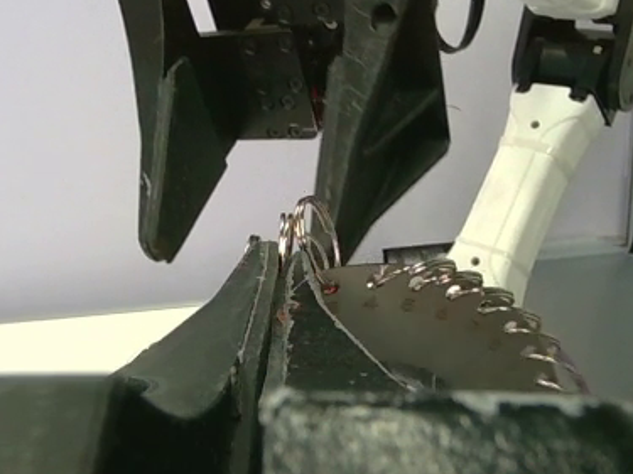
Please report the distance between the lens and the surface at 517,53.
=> It's roughly 498 mm from the lens.
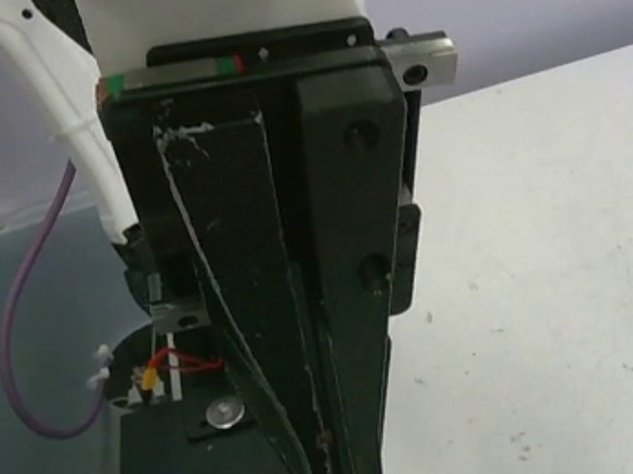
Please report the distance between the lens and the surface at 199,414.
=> It's roughly 554 mm from the lens.
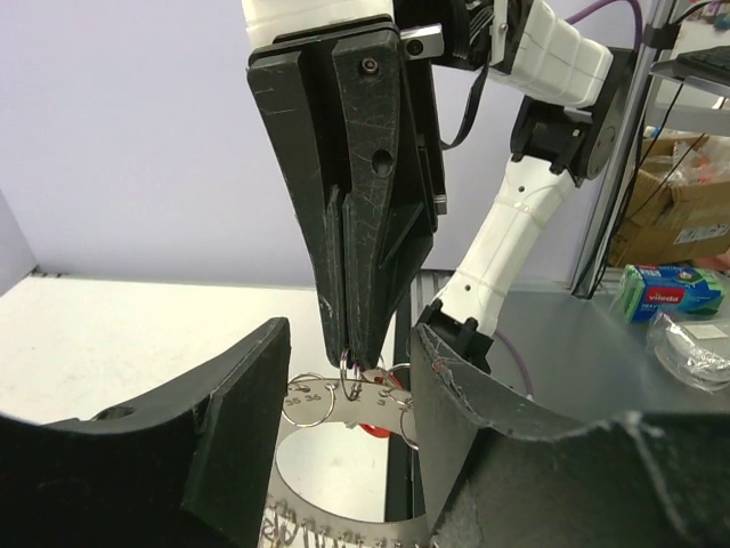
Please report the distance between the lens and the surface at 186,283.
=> It's roughly 825 mm from the lens.
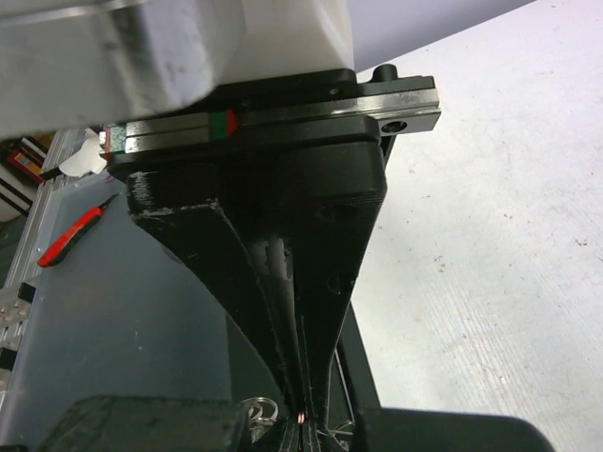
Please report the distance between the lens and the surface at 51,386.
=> It's roughly 535 mm from the lens.
